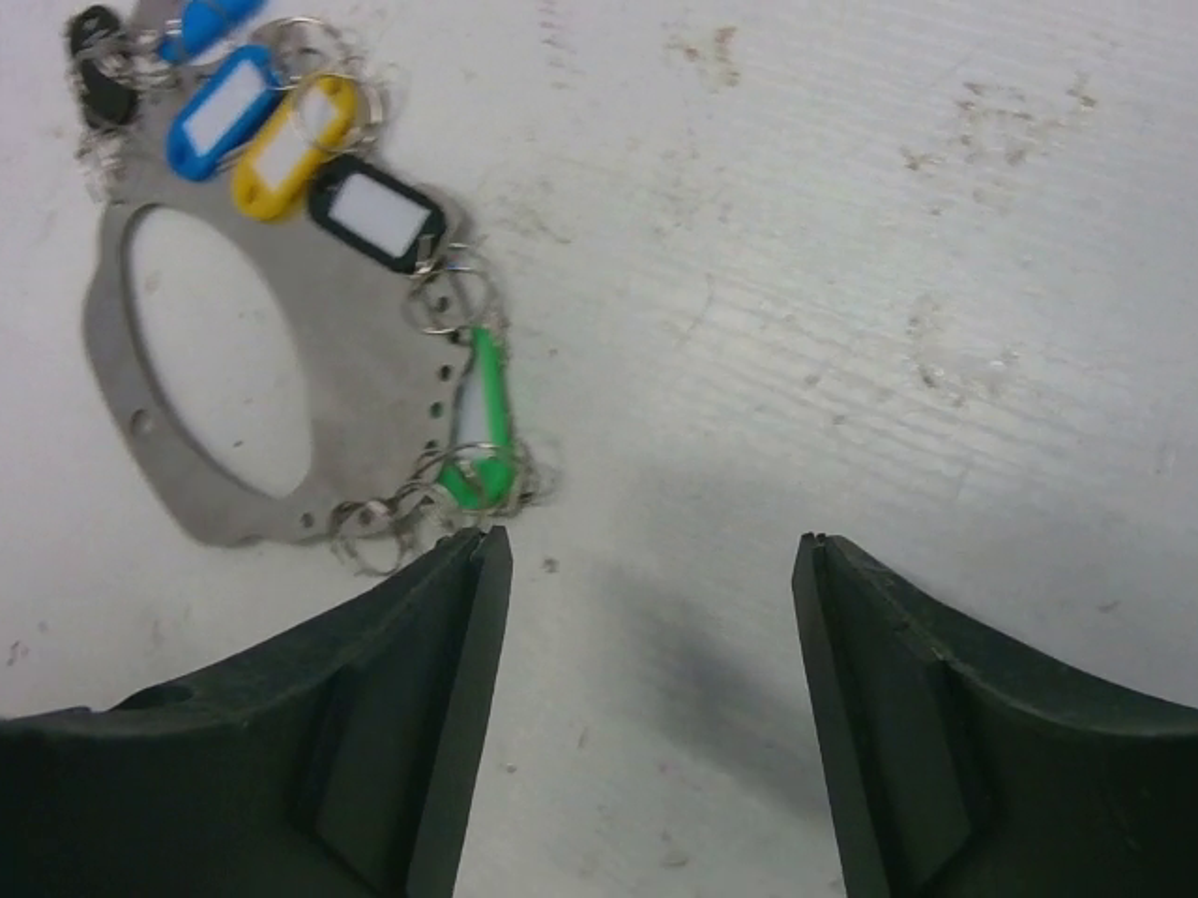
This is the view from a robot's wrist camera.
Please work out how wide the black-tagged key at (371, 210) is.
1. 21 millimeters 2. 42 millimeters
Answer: 1
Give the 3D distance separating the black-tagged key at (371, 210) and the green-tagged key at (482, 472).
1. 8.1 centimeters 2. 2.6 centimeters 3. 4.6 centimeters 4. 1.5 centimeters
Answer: 1
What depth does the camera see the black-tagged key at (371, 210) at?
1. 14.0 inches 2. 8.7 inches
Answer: 2
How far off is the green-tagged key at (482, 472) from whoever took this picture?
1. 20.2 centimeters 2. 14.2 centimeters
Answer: 1
